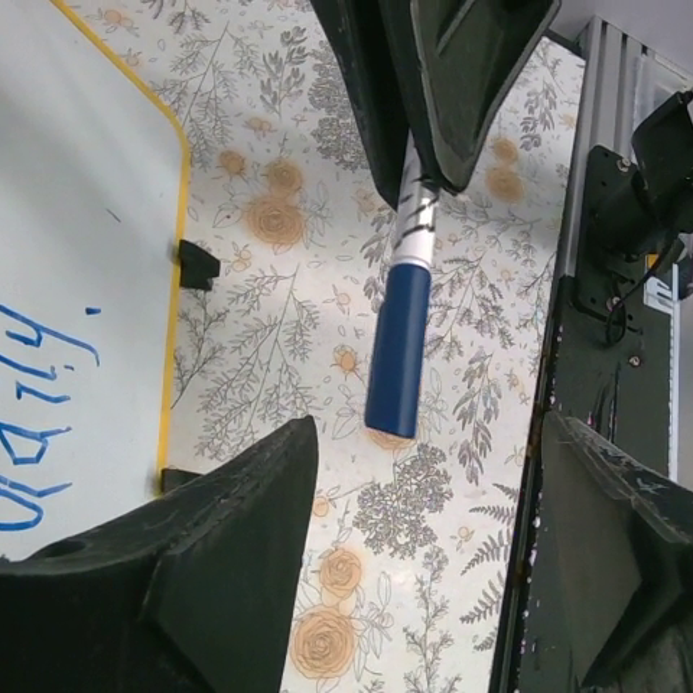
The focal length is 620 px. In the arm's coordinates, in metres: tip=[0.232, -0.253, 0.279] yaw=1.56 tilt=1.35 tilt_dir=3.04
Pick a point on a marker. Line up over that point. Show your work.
Marker: at (396, 374)
Where the gripper would land: (264, 564)
Offset right in the image ≈ -0.013 m, ignoring height (the point only appears right of the landing spot because of the viewpoint)
Offset up in the image ≈ 0.008 m
Image right, in the arm's axes = (cos(yaw), sin(yaw)) = (cos(1.56), sin(1.56)) = (0.011, 1.000)
Image up, in the arm's axes = (-sin(yaw), cos(yaw)) = (-1.000, 0.011)
Move = offset right * image right + offset up * image up = -0.013 * (0.011, 1.000) + 0.008 * (-1.000, 0.011) = (-0.008, -0.013) m
Goal = tip + move = (0.232, -0.253) + (-0.008, -0.013) = (0.224, -0.266) m
Distance to move = sqrt((-0.008)^2 + (-0.013)^2) = 0.015 m
Lined up before the move (within 0.02 m)? 0.015 < 0.02, so yes
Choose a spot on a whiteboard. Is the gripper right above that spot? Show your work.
Whiteboard: at (9, 158)
Where the gripper would land: (264, 564)
Offset right in the image ≈ -0.155 m
Offset up in the image ≈ 0.157 m
Image right, in the arm's axes = (cos(yaw), sin(yaw)) = (cos(1.56), sin(1.56)) = (0.011, 1.000)
Image up, in the arm's axes = (-sin(yaw), cos(yaw)) = (-1.000, 0.011)
Move = offset right * image right + offset up * image up = -0.155 * (0.011, 1.000) + 0.157 * (-1.000, 0.011) = (-0.159, -0.153) m
Goal = tip + move = (0.232, -0.253) + (-0.159, -0.153) = (0.073, -0.406) m
Distance to move = sqrt((-0.159)^2 + (-0.153)^2) = 0.221 m
Lined up (within 0.02 m)? 0.221 >= 0.02, so no
